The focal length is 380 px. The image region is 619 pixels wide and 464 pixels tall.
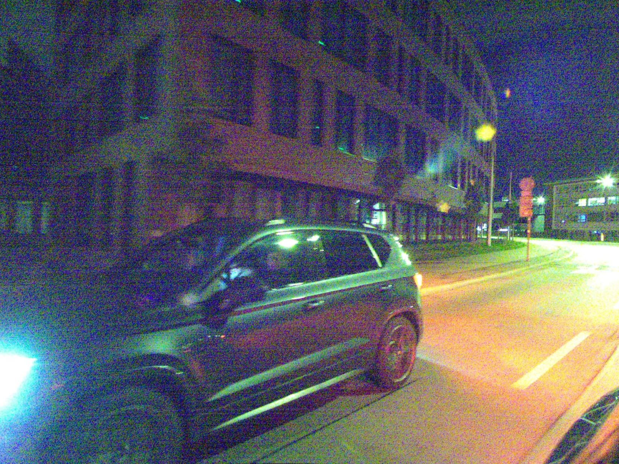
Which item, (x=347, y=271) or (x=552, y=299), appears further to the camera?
(x=552, y=299)

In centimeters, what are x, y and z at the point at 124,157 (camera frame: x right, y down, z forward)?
(-760, -296, 1524)

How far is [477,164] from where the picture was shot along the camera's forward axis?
37563 millimetres

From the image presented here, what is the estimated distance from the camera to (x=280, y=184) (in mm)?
18309

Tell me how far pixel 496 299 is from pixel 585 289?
3690 millimetres

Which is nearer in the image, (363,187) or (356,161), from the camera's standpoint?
(356,161)

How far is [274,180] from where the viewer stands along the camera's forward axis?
58.9ft

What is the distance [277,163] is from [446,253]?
10.2 meters

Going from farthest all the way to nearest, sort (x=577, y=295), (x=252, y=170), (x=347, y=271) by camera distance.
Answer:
1. (x=252, y=170)
2. (x=577, y=295)
3. (x=347, y=271)

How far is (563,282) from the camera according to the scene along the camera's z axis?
1181 centimetres

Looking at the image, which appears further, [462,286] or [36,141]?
[36,141]

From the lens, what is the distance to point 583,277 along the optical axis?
13.3 meters

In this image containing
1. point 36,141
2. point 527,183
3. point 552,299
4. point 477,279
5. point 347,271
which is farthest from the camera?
point 36,141

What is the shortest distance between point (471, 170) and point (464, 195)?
3.53 m

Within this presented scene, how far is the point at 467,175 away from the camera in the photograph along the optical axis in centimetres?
3410

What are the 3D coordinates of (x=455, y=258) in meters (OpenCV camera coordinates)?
(6.65, 1.15, 18.12)

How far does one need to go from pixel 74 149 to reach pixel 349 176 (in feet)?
51.6

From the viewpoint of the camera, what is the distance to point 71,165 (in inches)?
829

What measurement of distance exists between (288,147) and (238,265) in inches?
494

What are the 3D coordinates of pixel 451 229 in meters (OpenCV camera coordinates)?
(13.45, -0.25, 37.68)

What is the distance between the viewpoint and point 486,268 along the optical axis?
14.1 metres

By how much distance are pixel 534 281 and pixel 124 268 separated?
12.0 metres

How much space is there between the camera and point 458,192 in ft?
105
